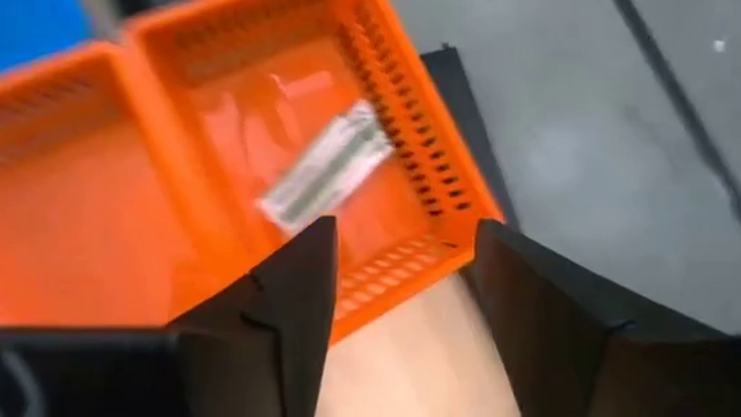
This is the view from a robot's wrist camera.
The gap from the gripper tips to the small orange plastic bin at (60, 240) is around 180mm.
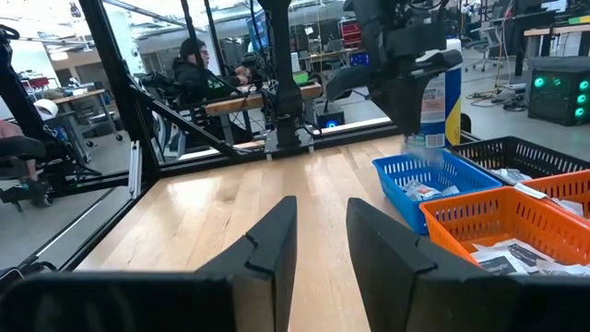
The gap from the gripper tips to the blue bin at (402, 169) is around 432mm.
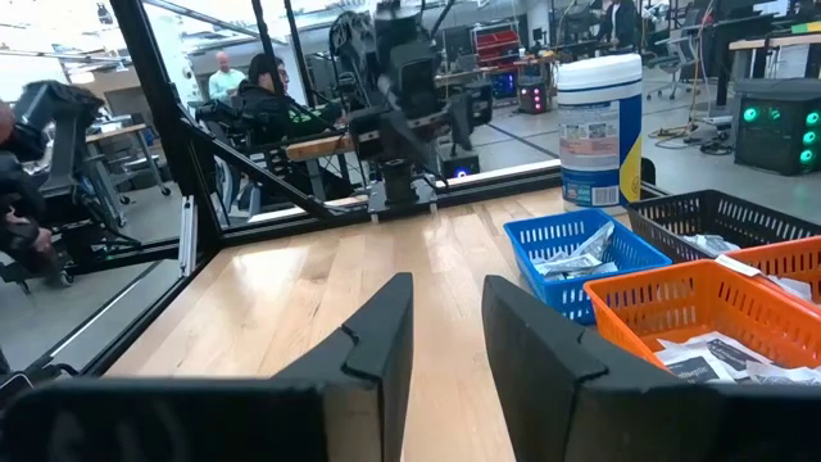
The gap from the gripper tips to the white packet at (690, 363) is around 291mm.
